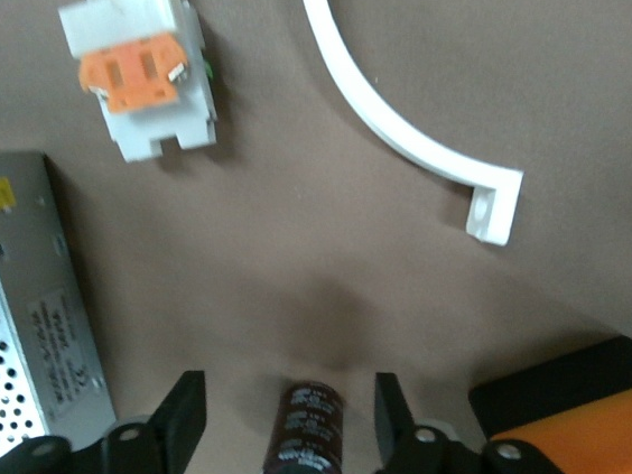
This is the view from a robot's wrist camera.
[request] Quick one: depth of point <9, 300>?
[1] 23.8cm
[2] 14.7cm
[3] 9.1cm
[4] 38.4cm
[reply] 2
[request] Please tell me whether point <352, 375> or the capacitor near <307, 452> is farther from the camera.
[1] the capacitor near <307, 452>
[2] point <352, 375>
[reply] 2
[request] Please tell me the depth of point <577, 192> as seen from the camera.
[1] 7.5cm
[2] 16.1cm
[reply] 2
[request] does point <114, 10> exceed 30cm in distance from the camera
[1] No
[2] Yes
[reply] 1
